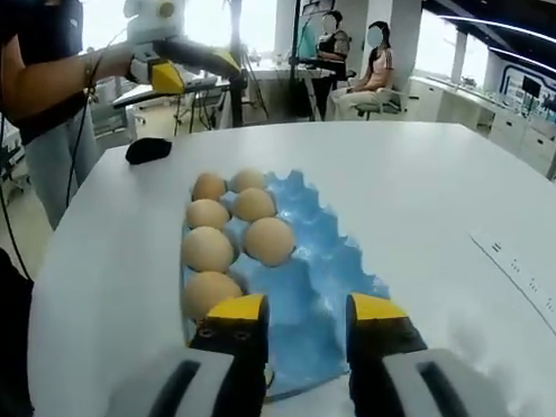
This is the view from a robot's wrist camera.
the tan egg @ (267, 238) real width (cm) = 3.8
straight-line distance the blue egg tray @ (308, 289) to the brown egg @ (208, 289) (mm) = 72
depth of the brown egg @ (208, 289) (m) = 0.128
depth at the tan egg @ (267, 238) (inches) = 6.9
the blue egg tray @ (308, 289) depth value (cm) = 16.1
